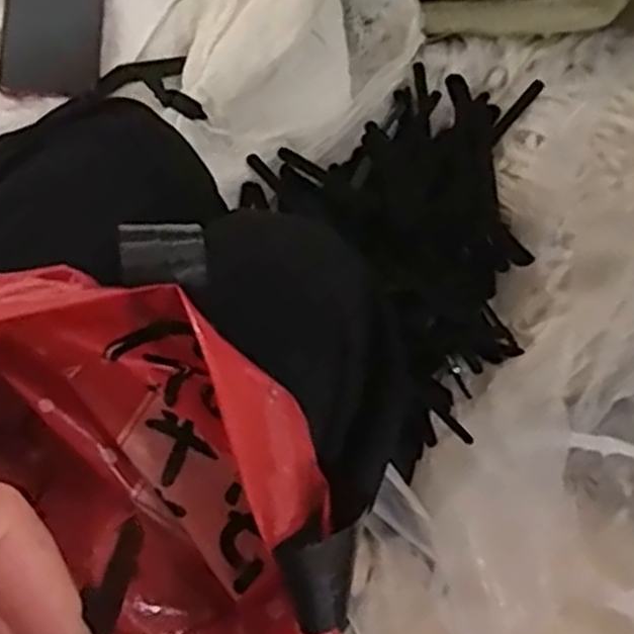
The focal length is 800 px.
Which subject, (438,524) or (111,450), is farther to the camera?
(438,524)

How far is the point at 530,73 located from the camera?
68.2 cm

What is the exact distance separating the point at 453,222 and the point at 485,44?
0.155 metres

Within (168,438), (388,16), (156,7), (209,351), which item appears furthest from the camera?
(388,16)

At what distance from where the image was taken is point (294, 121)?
65.8 cm

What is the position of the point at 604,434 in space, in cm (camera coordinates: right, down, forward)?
(22.9, 9.4, 66.3)

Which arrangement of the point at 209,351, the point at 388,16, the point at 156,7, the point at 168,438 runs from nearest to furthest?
the point at 209,351, the point at 168,438, the point at 156,7, the point at 388,16

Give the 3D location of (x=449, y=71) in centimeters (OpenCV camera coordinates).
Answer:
(11.1, -20.9, 68.3)

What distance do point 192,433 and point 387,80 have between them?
1.478 ft

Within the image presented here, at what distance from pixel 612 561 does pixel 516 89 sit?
0.402 m

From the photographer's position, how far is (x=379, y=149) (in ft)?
2.259

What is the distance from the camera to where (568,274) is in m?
0.655

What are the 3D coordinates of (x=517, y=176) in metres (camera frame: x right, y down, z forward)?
(0.163, -0.116, 0.667)

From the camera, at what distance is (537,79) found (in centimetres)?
67.9

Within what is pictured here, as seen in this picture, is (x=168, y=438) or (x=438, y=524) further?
(x=438, y=524)

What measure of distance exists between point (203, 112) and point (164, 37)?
67mm

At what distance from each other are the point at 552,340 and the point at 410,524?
179mm

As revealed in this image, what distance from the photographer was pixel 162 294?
0.841 ft

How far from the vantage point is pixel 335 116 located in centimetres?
66.7

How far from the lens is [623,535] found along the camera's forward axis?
27.10 inches

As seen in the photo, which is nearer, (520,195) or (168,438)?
(168,438)

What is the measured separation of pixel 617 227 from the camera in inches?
25.28

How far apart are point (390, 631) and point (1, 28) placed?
22.32 inches
